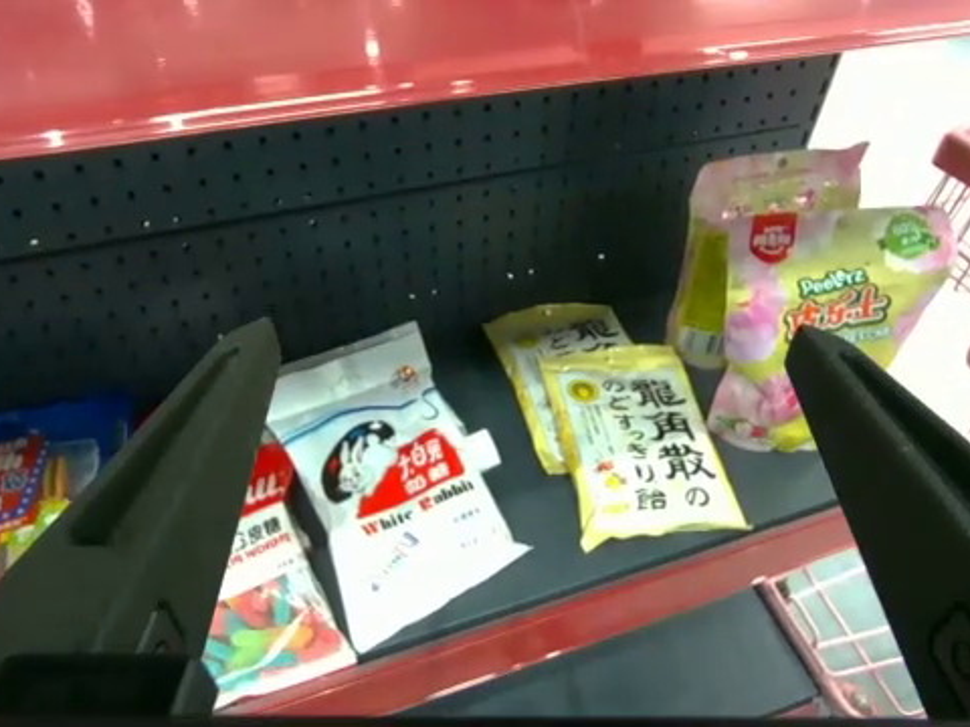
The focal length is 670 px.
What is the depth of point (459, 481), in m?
0.503
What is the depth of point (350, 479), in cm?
49.1
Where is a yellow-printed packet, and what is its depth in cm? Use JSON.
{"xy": [653, 483], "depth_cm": 52.2}
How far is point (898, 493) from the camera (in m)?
0.096
